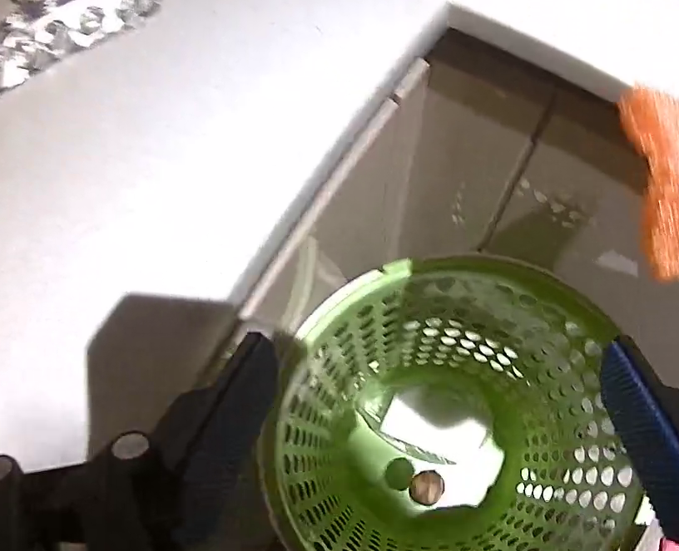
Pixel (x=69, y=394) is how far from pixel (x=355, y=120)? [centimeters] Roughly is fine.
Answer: 16 centimeters
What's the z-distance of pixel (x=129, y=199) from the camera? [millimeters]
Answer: 194 millimeters
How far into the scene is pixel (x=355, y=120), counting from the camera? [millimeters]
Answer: 206 millimeters
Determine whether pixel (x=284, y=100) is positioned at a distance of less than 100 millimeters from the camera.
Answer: Nope
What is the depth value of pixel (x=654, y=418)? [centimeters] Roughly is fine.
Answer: 8 centimeters
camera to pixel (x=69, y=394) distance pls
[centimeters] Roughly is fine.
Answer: 17 centimeters
